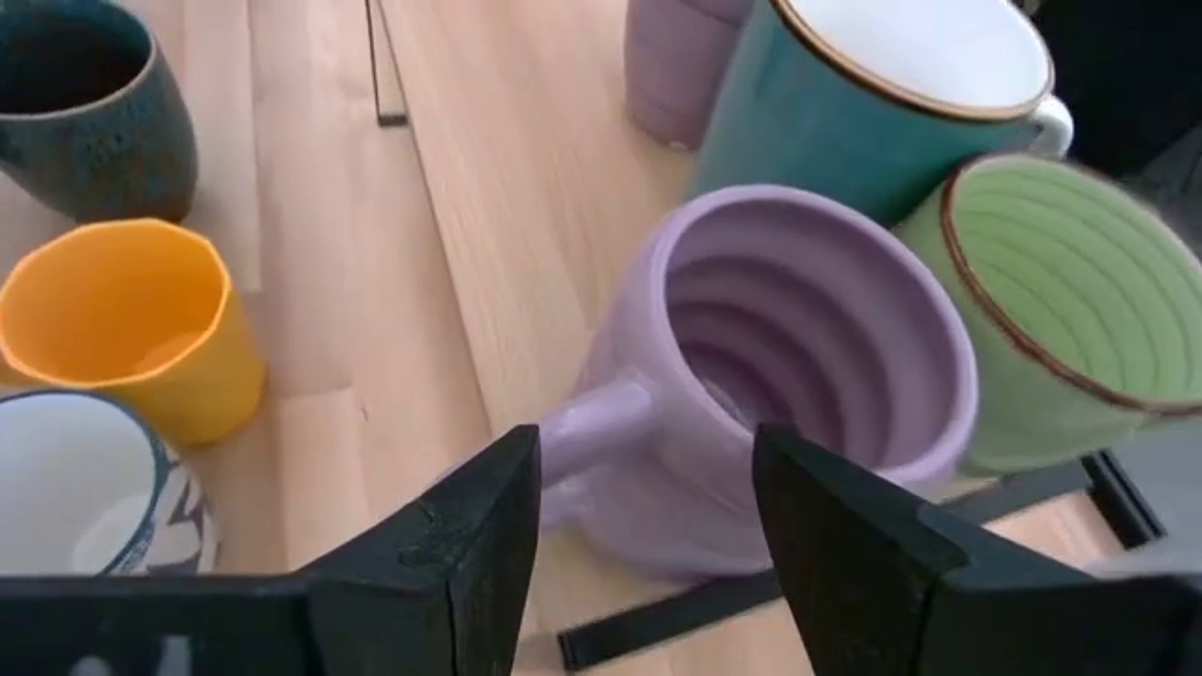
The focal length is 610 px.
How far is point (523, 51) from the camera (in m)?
0.328
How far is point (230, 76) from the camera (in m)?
0.478
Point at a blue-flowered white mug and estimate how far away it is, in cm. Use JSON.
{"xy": [106, 515], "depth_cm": 23.2}
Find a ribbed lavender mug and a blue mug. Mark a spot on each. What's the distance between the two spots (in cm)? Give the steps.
Ribbed lavender mug: at (782, 322), depth: about 18.1 cm
Blue mug: at (883, 87), depth: about 16.2 cm
Offset across the image: about 6.6 cm
Depth offset = 18.1 - 16.2 = 1.9 cm
Straight-line distance = sqrt(offset across the image^2 + depth offset^2) = sqrt(6.6^2 + 1.9^2) = 6.9 cm
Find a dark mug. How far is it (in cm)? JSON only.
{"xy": [98, 141], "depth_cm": 31.0}
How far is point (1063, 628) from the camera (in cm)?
4.5
